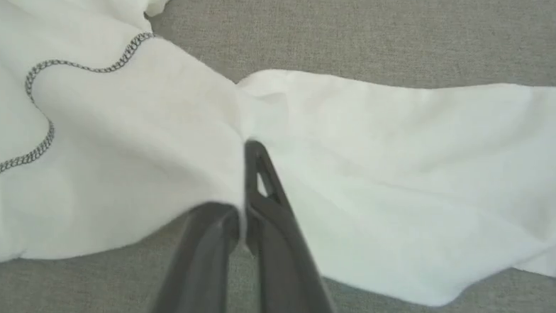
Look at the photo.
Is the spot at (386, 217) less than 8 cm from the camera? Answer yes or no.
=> No
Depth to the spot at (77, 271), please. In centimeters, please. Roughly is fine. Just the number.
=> 17
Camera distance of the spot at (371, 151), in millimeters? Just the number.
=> 195
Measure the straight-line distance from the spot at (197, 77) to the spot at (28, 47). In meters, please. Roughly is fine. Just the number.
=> 0.11
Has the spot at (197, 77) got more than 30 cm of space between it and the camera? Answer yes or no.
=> No
